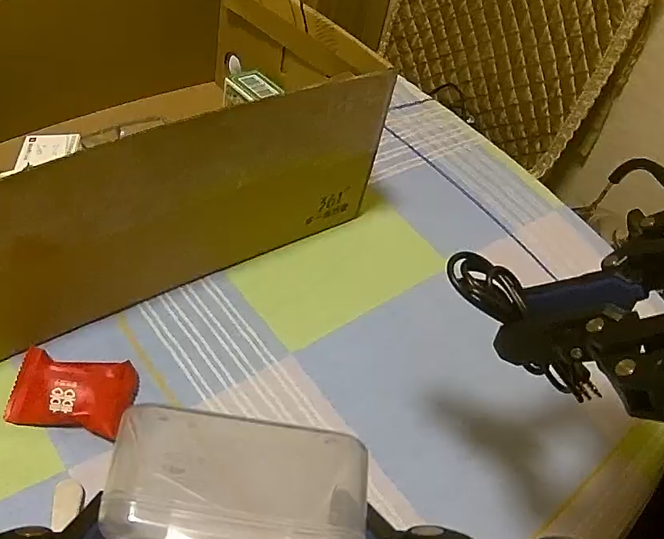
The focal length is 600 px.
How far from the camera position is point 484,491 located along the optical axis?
1.007 feet

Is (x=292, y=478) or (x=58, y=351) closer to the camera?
(x=292, y=478)

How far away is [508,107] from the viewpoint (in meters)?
0.952

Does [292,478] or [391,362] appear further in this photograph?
[391,362]

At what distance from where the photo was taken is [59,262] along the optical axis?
279 millimetres

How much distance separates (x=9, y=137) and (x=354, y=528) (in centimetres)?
43.4

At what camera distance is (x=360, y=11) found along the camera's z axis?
1129 mm

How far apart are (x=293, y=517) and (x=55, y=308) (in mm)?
247

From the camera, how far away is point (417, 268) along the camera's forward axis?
410mm

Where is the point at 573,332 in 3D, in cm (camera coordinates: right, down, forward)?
(9.6, 2.1, 22.4)

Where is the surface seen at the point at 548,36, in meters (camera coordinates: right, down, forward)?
(0.343, -0.371, 0.846)

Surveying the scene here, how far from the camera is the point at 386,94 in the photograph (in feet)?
1.139

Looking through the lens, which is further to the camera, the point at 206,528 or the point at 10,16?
the point at 10,16

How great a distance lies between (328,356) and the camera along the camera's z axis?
34.6 cm

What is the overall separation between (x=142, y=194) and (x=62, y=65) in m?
0.203

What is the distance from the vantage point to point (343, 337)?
0.358 meters

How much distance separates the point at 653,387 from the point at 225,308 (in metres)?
0.246

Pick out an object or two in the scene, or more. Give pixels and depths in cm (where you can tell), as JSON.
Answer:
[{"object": "red snack packet", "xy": [70, 395], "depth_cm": 28.3}, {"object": "white card", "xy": [50, 150]}, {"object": "quilted cover", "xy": [524, 8], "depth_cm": 85.8}, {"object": "small green pack", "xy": [255, 87]}, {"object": "clear plastic box", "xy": [234, 499]}, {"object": "open cardboard box", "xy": [98, 233], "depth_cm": 28.5}]
